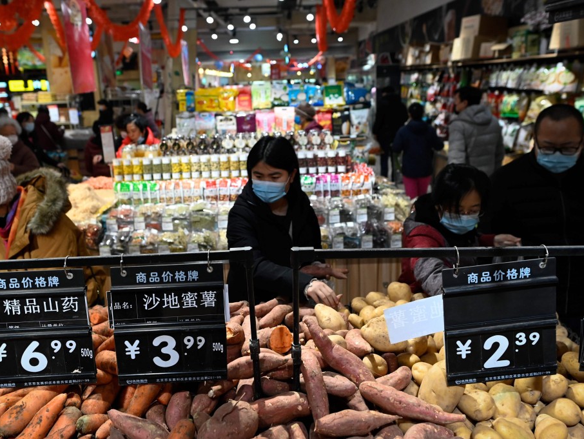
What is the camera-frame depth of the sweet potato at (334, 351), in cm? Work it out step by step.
Edge pixels: (304, 316), (374, 380)
Actual span across the line of sight: about 27.9 cm
Span in the image = sqrt((374 - 304)^2 + (380 - 316)^2) = 95 px
Focal length: about 510 px
Depth = focal length * actual span / span in the image = 510 * 27.9 / 95 = 149.8 cm
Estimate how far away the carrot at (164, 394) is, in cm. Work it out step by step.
Edge pixels: (171, 383), (161, 404)
Actual span across the line of sight: about 6.9 cm
Span in the image = sqrt((171 - 161)^2 + (404 - 383)^2) = 23 px
Depth = focal length * actual span / span in the image = 510 * 6.9 / 23 = 153.0 cm
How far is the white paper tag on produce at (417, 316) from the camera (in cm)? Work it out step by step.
Edge pixels: (386, 327), (443, 312)
Actual span across the line of sight: about 15.3 cm
Span in the image = sqrt((443 - 386)^2 + (327 - 312)^2) = 59 px
Depth = focal length * actual span / span in the image = 510 * 15.3 / 59 = 132.3 cm
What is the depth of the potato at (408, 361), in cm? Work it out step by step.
Edge pixels: (397, 355), (420, 361)
Actual span across the line of sight: about 7.4 cm
Span in the image = sqrt((420 - 397)^2 + (361 - 355)^2) = 24 px
Depth = focal length * actual span / span in the image = 510 * 7.4 / 24 = 157.2 cm
